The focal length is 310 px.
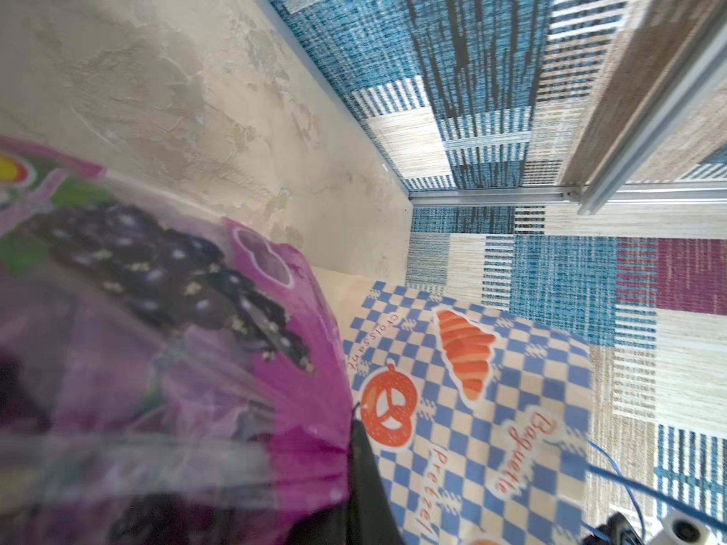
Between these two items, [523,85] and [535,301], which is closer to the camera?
[523,85]

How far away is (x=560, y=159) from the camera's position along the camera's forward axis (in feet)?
1.95

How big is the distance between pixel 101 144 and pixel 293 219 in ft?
0.63

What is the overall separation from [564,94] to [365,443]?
0.52m

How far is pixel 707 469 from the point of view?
590 mm

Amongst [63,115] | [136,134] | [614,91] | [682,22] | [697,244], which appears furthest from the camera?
[697,244]

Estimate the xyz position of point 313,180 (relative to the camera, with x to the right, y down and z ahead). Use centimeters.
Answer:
(-6.4, -10.8, 37.6)

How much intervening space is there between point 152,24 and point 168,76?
0.03m

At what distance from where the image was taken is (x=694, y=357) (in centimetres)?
61.1

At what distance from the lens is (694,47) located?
0.958 ft

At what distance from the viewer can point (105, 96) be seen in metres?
0.17

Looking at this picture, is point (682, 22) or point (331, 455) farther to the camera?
point (682, 22)

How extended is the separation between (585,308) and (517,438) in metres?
0.62

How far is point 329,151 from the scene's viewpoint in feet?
1.33

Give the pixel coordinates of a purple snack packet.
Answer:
(138,330)

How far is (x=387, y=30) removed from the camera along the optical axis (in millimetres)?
345

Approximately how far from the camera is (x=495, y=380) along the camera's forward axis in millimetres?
210

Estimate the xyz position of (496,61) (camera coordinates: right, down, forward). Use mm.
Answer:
(163, -246, 381)
